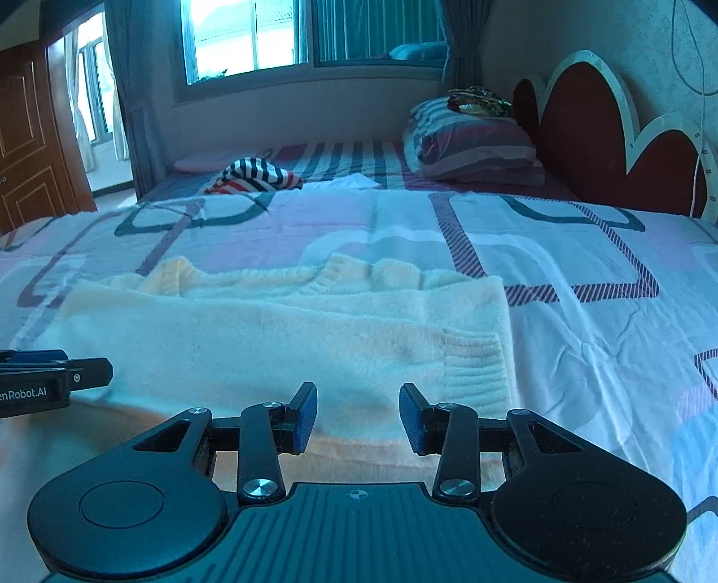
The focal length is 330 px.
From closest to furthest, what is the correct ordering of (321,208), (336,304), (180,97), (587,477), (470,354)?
1. (587,477)
2. (470,354)
3. (336,304)
4. (321,208)
5. (180,97)

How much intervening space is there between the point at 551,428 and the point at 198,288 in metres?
0.28

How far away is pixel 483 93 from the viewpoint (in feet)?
4.00

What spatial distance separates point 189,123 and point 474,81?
1652 millimetres

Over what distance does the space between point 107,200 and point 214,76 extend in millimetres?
2360

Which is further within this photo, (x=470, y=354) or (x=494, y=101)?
(x=494, y=101)

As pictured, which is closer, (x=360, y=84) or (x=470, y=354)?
(x=470, y=354)

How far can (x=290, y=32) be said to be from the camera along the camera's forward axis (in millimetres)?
1498

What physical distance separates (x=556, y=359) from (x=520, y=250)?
0.14 metres

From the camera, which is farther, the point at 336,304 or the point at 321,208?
the point at 321,208

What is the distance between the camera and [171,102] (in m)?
1.52

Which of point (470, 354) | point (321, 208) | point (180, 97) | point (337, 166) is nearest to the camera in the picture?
point (470, 354)

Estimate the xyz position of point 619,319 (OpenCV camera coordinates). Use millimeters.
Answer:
(229, 9, 229)

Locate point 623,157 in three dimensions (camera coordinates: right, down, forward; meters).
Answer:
(0.862, -0.495, 0.749)

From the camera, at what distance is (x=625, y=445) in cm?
14.6

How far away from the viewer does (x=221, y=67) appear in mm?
1618

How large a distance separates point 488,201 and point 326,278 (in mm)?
267

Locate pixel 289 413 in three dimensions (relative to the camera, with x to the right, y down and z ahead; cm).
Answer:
(-2.2, 3.2, 9.9)

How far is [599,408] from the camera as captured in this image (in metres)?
0.17

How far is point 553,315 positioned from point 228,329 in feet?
0.82

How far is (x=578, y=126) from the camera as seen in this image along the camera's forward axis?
0.96m

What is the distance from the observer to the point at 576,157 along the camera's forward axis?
3.356 feet

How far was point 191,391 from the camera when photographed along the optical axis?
7.32 inches
